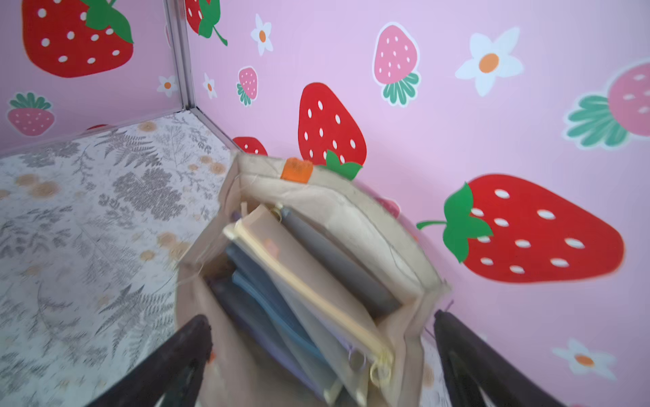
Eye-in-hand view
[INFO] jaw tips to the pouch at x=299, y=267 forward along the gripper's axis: 14.6 centimeters
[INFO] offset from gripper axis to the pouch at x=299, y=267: left: 2.8 centimeters and down: 10.1 centimeters
